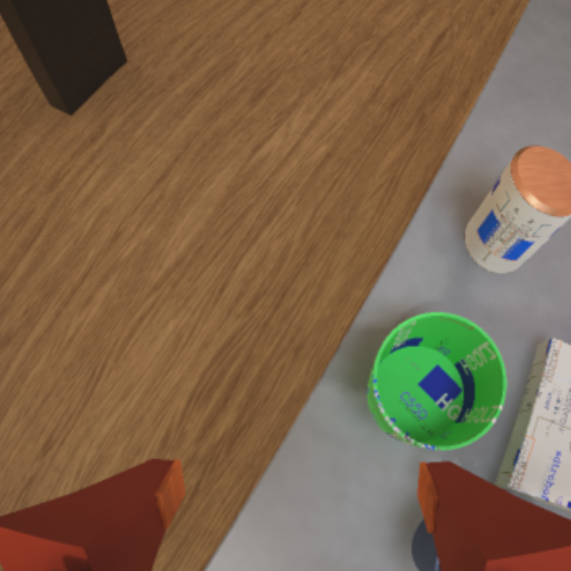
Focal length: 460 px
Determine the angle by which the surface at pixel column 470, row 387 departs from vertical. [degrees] Roughly 7 degrees.
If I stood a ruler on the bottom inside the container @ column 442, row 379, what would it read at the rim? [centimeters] Roughly 7 centimeters.
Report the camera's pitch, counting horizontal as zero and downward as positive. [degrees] Roughly 69 degrees.
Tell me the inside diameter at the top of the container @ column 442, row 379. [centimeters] Roughly 9 centimeters.
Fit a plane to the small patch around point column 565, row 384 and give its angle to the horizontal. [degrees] Roughly 0 degrees.
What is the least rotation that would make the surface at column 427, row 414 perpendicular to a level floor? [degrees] Roughly 90 degrees.
